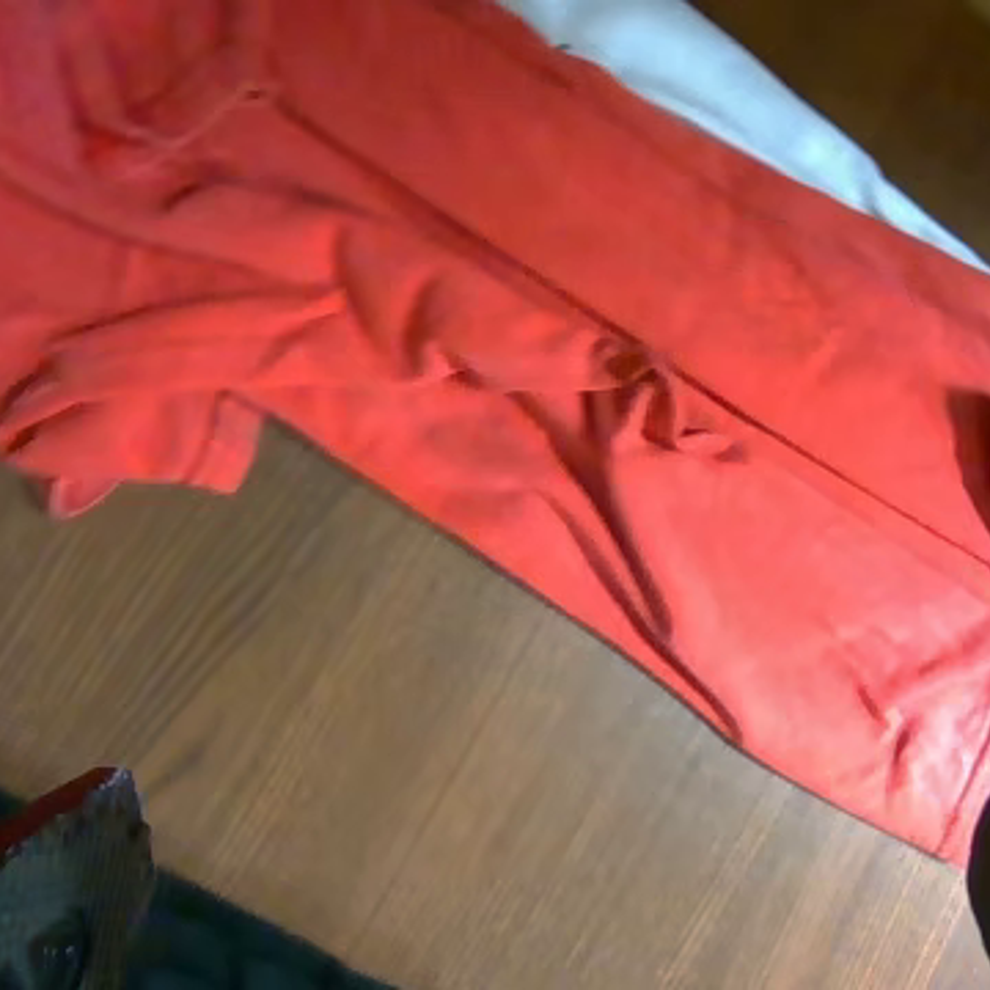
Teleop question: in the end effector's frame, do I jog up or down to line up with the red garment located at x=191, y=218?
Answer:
up
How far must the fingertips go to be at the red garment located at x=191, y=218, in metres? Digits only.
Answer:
0.243
